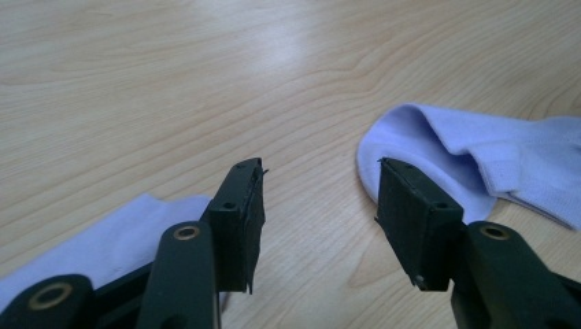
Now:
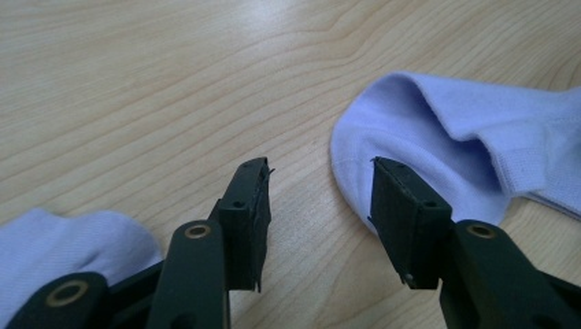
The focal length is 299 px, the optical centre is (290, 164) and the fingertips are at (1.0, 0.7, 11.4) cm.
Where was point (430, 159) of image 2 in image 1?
[434, 168]
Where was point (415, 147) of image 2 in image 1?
[422, 159]
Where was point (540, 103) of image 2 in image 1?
[518, 129]
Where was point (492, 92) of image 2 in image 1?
[480, 119]
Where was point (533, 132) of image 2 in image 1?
[511, 149]
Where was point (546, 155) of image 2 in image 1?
[520, 166]
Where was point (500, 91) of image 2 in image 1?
[487, 119]
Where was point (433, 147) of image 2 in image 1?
[436, 159]
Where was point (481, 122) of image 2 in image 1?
[472, 141]
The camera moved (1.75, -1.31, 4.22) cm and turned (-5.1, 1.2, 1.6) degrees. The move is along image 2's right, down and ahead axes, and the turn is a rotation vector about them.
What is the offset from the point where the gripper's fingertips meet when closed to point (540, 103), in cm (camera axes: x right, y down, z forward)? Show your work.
Match in image 1: (518, 129)
Lens distortion: small
Corrected for the turn = (518, 129) rotated by (5.1, -1.2, -1.6) degrees = (510, 96)
Disparity in x = 510 - 540 = -30 px
Pixels from centre = 510 - 290 = 220 px
Depth = (focal length * move right - pixels from centre * move ahead) / disparity = (299 * 1.75 - 220 * 4.22) / (-30) = (523.25 - 928.4) / (-30) = -405.15 / (-30) = 13.5 cm
Right of the camera = (x - centre x) * depth / focal length = (540 - 290) * 13.5 / 299 = 11.3 cm
Down from the camera = (y - centre y) * depth / focal length = (103 - 164) * 13.5 / 299 = -2.8 cm
Offset = (right, down, depth) - fingertips = (11.3, -2.8, 13.5) - (1.0, 0.7, 11.4) = (10.3, -3.5, 2.1) cm
Between the fingers? no
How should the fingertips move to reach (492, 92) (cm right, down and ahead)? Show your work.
Match in image 1: (480, 119)
Lens distortion: small
Corrected for the turn = (480, 119) rotated by (5.1, -1.2, -1.6) degrees = (473, 87)
Disparity in x = 473 - 492 = -19 px
Pixels from centre = 473 - 290 = 183 px
Depth = (focal length * move right - pixels from centre * move ahead) / disparity = (299 * 1.75 - 183 * 4.22) / (-19) = (523.25 - 772.26) / (-19) = -249.01 / (-19) = 13.1 cm
Right of the camera ≈ 9.0 cm
Down from the camera ≈ -3.2 cm
Offset = (right, down, depth) - fingertips = (9.0, -3.2, 13.1) - (1.0, 0.7, 11.4) = (8.0, -3.9, 1.7) cm
Between the fingers? no
